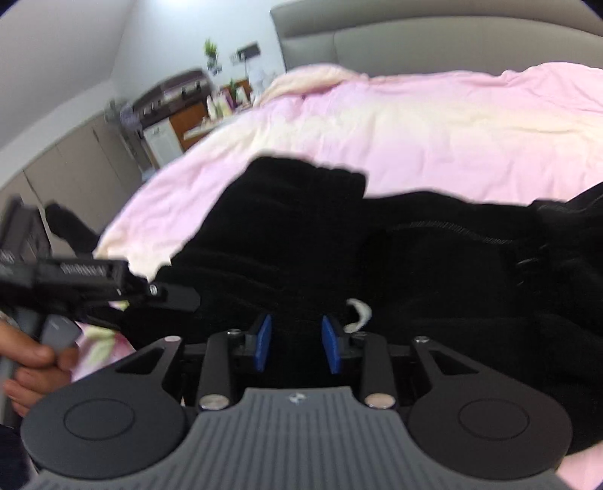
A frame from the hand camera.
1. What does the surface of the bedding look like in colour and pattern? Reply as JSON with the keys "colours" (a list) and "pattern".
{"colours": ["pink", "pale yellow", "white"], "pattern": "soft blended patches"}
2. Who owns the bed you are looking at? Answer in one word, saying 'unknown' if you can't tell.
Unknown
3. How far do you reckon the spot @ (172,90) is from the cluttered side table @ (211,113), in centimetres?
About 36.1 centimetres.
4. At what distance from the camera does the cluttered side table @ (211,113) appear, in centimetres?
About 144.7 centimetres.
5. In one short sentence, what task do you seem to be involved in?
Handling or folding a dark garment on a bed.
